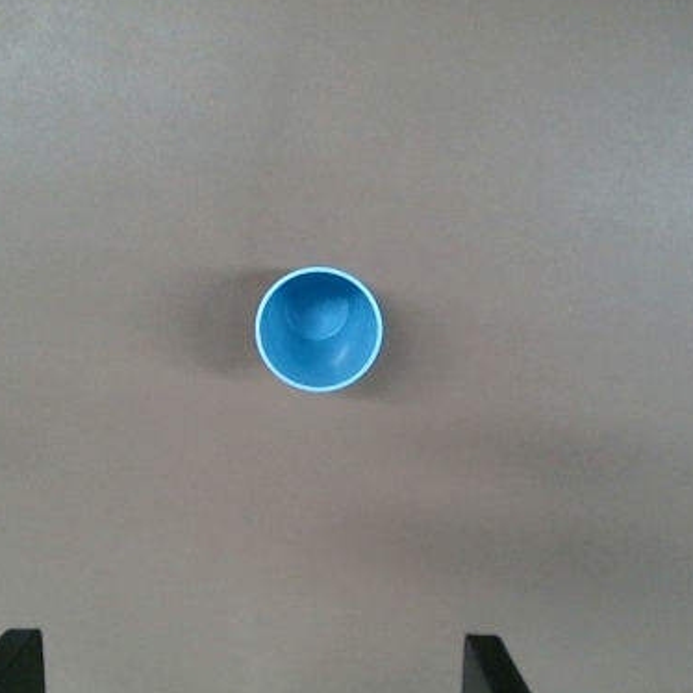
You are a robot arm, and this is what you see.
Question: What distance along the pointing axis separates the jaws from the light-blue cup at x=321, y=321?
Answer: 15.5 in

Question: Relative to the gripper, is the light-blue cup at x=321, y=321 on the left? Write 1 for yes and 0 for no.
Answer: 0

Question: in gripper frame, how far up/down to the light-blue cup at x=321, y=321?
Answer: up by 2.6 in

